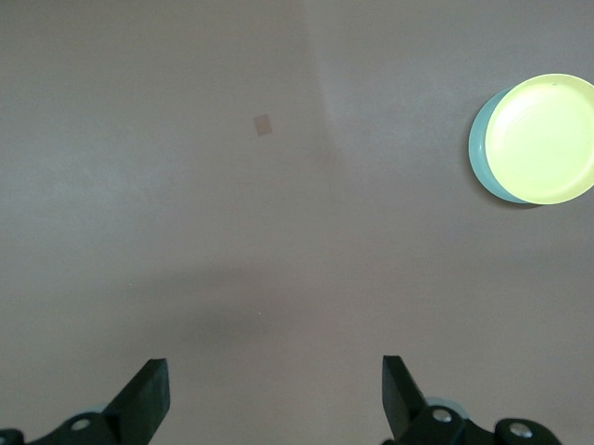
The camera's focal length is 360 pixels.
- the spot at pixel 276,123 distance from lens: 22.3 in.
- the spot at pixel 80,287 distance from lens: 23.9 in.
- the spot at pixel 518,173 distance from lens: 21.0 in.
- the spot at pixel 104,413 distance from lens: 4.5 in.
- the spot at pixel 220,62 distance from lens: 22.1 in.
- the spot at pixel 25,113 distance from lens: 23.1 in.
